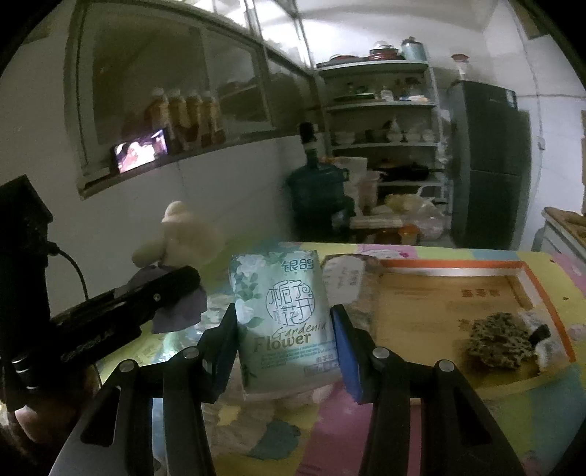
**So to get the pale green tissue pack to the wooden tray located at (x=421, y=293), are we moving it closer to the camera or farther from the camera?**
farther

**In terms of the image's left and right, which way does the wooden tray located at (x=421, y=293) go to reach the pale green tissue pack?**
left

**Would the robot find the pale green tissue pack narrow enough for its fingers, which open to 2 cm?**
No

